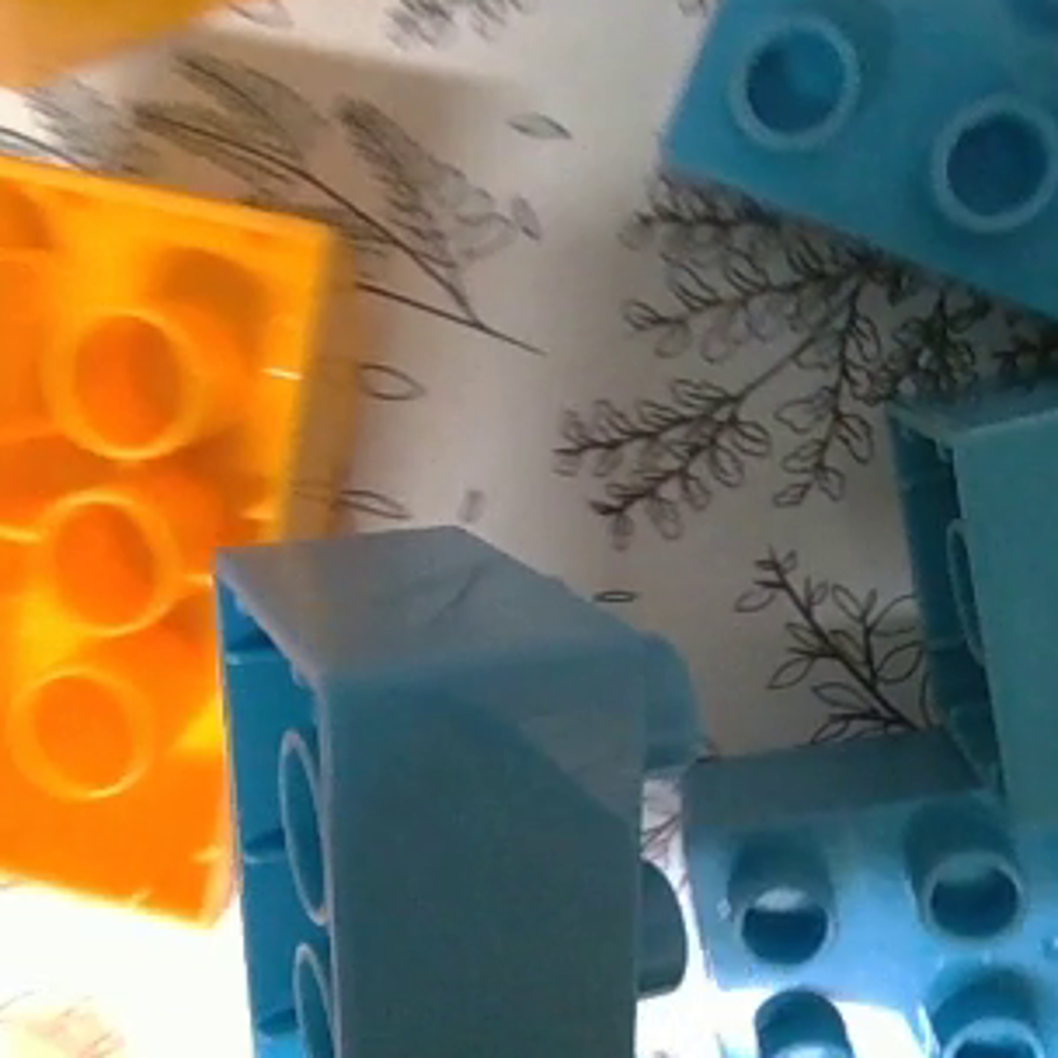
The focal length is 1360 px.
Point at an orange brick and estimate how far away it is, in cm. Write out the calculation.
Position in the image: (120, 527)
Edges: (85, 897), (170, 192)
Apparent span = √((170 − 85)² + (897 − 192)²) = 710 px
True span ≈ 6.3 cm
Depth = focal length × true span ÷ apparent span = 1360 × 6.3 ÷ 710 = 12.1 cm
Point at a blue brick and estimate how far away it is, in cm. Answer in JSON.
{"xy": [457, 896], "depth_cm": 7.7}
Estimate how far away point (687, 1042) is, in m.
0.15
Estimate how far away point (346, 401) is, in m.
0.13
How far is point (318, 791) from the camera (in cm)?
7.5
